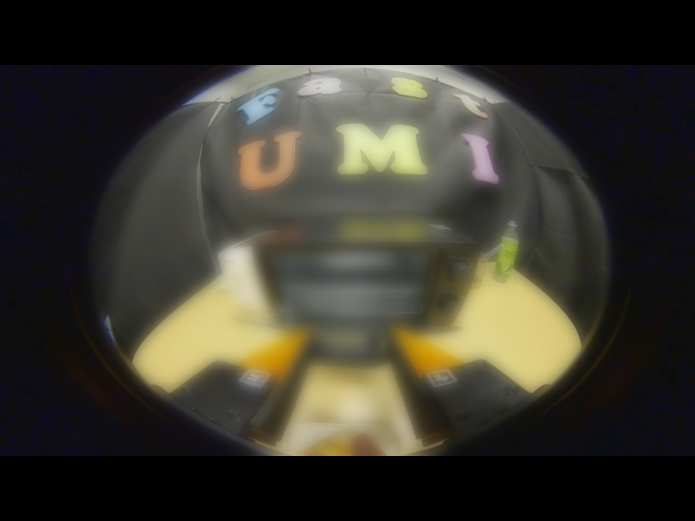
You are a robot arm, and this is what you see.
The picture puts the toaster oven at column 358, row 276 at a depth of 42.5 centimeters.
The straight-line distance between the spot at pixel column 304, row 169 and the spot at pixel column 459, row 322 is 73.4 centimeters.
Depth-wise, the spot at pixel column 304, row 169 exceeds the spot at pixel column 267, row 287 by 30.0 centimeters.
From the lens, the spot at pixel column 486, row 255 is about 36.2 centimeters away.
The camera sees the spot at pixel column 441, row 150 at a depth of 49.8 centimeters.
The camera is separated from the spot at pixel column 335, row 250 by 22.1 centimeters.
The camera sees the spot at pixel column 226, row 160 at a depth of 52.6 centimeters.
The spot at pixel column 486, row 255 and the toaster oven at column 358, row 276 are 33.9 centimeters apart.
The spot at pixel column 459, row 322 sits 29.5 centimeters from the camera.
